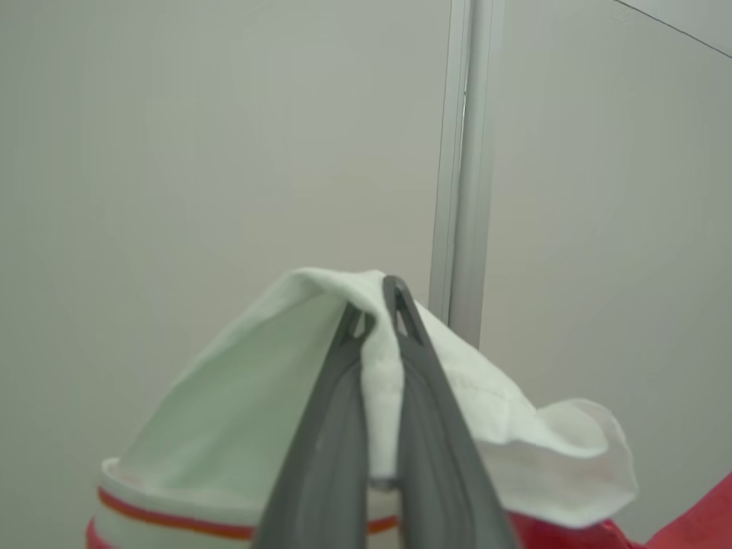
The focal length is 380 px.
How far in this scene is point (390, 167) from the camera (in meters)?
0.395

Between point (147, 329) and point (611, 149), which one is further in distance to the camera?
point (611, 149)

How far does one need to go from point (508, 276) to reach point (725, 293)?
405mm

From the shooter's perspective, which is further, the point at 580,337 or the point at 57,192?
the point at 580,337

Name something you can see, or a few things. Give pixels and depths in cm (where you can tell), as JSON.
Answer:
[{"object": "garment", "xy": [229, 420]}, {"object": "post", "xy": [469, 155], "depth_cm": 41.6}]

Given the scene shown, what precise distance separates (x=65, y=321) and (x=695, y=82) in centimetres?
78.2

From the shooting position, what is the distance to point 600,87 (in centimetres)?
41.6

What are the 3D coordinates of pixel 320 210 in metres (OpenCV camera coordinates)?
(-0.045, -0.065, 0.377)

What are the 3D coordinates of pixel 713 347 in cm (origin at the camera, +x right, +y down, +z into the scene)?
(53.7, 11.4, 53.1)

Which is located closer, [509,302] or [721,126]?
[509,302]

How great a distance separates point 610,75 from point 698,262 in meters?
0.303

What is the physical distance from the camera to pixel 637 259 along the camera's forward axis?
1.505 feet

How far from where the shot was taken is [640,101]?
43.6 centimetres

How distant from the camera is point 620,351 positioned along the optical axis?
480mm

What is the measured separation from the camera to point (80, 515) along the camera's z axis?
1.073 feet

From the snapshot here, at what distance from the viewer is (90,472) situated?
0.330 m

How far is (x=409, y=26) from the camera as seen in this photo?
389 mm

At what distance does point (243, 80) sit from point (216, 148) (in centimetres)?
7.0
